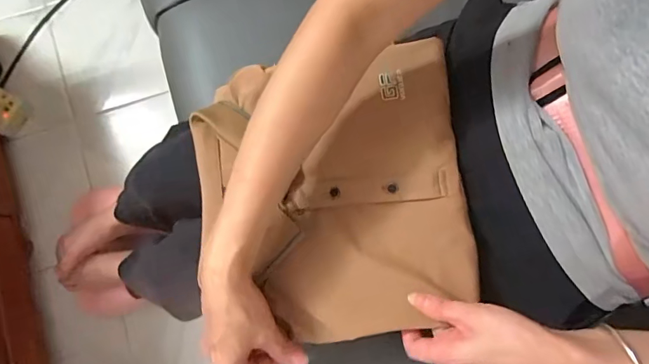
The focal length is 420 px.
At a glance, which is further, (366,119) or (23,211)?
(23,211)

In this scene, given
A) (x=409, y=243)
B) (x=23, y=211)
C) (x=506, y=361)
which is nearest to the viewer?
(x=506, y=361)

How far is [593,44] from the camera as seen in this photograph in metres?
0.24

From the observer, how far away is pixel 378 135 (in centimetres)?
40.9

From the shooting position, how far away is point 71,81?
3.083ft

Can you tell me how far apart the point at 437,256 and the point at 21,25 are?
1089mm

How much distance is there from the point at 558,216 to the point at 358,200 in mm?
170

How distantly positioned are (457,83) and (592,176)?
15.6 centimetres

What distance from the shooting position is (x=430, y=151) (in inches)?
15.69

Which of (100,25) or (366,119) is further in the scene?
(100,25)

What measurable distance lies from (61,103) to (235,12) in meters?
0.59

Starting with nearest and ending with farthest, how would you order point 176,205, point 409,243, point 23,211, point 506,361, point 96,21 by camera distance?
point 506,361 → point 409,243 → point 176,205 → point 23,211 → point 96,21

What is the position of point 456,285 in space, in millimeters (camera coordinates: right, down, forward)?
(118, 93, 372)

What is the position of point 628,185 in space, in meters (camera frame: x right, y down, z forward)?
(0.192, 0.002, 0.264)

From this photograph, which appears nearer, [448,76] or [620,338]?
[620,338]

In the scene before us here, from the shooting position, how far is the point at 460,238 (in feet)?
1.26

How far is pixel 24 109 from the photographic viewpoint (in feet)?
2.99

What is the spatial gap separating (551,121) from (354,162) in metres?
0.17

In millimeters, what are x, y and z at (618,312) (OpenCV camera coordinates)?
(278, 123, 395)

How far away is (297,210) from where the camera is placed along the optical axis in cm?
40.7

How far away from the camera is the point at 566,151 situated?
339 millimetres

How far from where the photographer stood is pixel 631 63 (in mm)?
231

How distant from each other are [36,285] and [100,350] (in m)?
0.19
